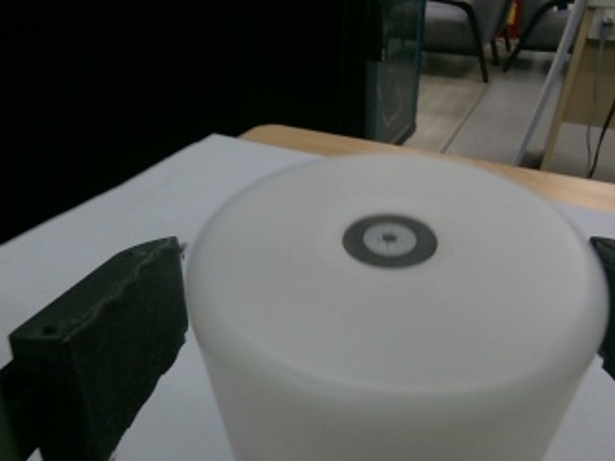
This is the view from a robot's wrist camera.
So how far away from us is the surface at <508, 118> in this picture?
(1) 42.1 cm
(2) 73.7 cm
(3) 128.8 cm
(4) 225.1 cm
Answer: (4)
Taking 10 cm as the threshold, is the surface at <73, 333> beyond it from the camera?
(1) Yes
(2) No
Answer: (2)
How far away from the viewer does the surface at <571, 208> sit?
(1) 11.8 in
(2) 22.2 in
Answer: (1)
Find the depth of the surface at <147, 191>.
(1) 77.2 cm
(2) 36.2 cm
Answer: (2)
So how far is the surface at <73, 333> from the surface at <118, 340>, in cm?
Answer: 1.0 cm.
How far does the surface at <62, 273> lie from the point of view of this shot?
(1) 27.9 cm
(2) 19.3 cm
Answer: (1)
